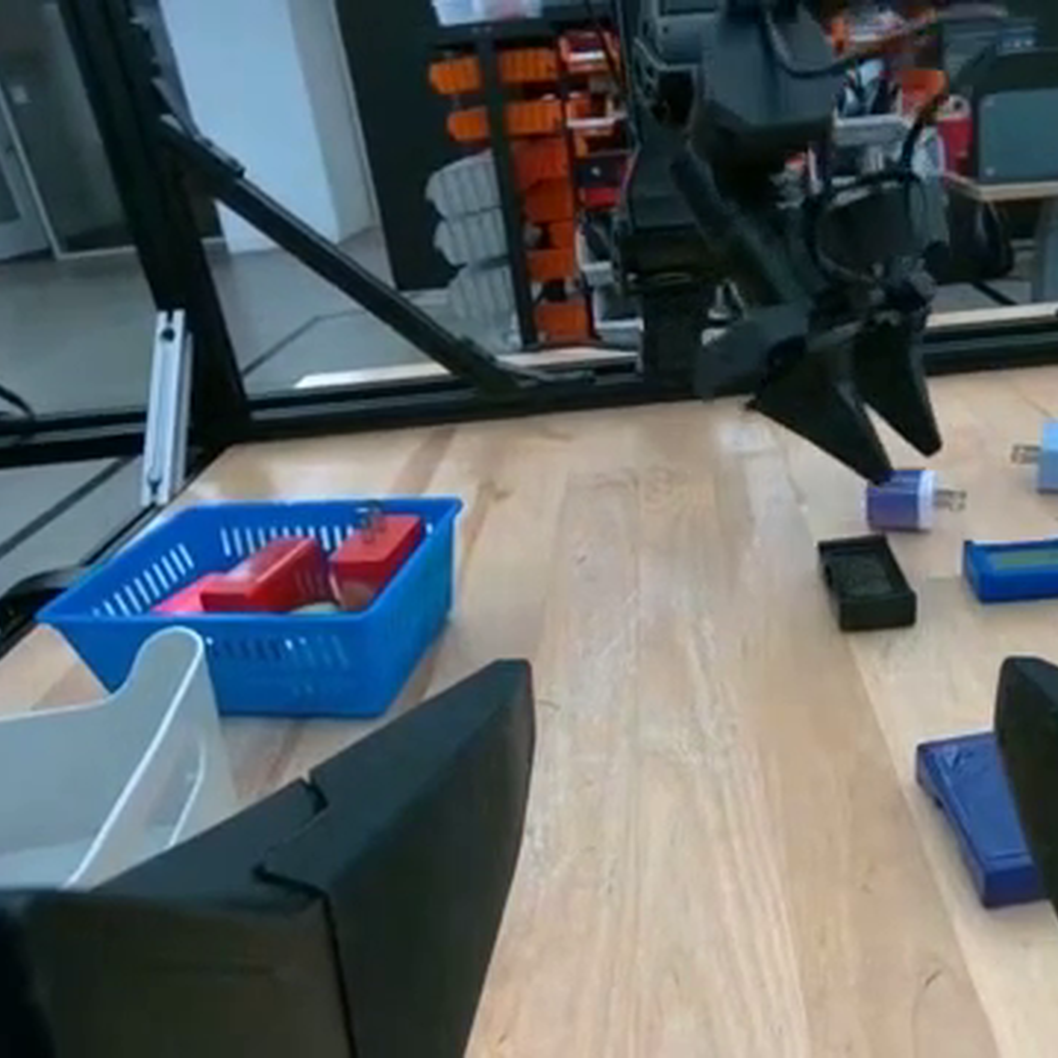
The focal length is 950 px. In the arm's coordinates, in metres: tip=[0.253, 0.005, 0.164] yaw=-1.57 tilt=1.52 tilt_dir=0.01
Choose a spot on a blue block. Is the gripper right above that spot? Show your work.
Blue block: at (956, 762)
Where the gripper would land: below the picture
Error right in the picture ≈ 0.068 m
Error up in the picture ≈ 0.165 m
Picture right, in the arm's axes = (cos(yaw), sin(yaw)) = (cos(-1.57), sin(-1.57)) = (0.001, -1.000)
Picture up, in the arm's axes = (-sin(yaw), cos(yaw)) = (1.000, 0.001)
Move = error right × picture right + error up × picture up = 0.068 × (0.001, -1.000) + 0.165 × (1.000, 0.001) = (0.165, -0.068) m
Goal = tip + move = (0.253, 0.005) + (0.165, -0.068) = (0.418, -0.063) m
Length of the move = √(0.165² + (-0.068)²) = 0.178 m
Lined up (within 0.02 m)? 0.178 ≥ 0.02, so no
